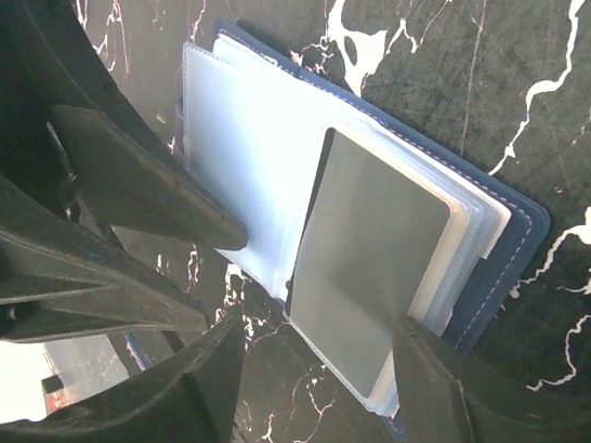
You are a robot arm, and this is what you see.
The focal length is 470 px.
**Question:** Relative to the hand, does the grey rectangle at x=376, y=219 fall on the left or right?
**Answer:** right

